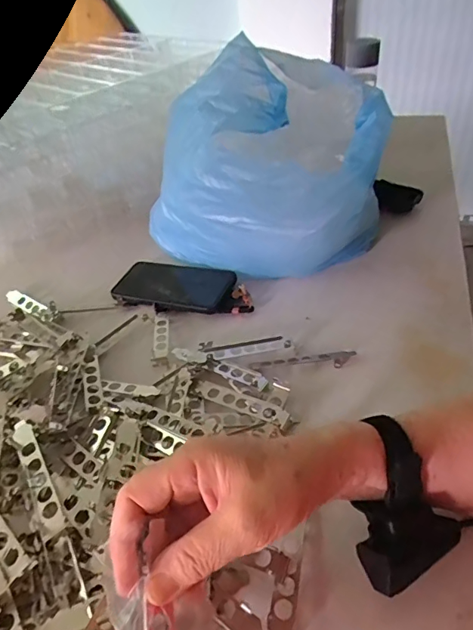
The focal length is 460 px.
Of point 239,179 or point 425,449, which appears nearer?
point 425,449

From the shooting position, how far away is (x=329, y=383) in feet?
1.559

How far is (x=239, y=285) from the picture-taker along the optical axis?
0.582 meters

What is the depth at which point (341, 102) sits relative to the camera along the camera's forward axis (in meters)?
0.587

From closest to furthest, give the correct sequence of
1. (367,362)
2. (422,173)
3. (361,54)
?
(367,362) → (361,54) → (422,173)

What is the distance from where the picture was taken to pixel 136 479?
10.49 inches

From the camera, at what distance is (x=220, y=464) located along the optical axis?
267 mm

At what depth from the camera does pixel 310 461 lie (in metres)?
0.280

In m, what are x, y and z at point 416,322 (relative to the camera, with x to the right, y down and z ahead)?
(0.204, 0.008, 0.516)

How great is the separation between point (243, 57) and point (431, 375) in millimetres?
428

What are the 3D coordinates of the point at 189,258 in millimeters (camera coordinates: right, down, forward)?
(-65, -78, 629)

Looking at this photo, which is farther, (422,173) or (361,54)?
(422,173)

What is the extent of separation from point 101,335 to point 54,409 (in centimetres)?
15.3

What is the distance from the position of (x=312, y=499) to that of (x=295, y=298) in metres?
0.322

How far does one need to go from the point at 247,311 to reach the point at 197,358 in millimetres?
96

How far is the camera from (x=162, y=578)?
0.249 m

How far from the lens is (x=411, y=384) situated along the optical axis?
0.463m

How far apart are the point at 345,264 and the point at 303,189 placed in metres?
0.188

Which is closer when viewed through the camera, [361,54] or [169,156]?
[169,156]

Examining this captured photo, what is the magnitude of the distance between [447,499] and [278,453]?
143 millimetres

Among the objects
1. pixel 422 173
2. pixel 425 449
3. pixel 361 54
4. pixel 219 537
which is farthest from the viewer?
pixel 422 173

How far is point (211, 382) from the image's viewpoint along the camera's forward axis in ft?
1.565

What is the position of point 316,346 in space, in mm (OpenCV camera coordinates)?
(90, 35, 514)
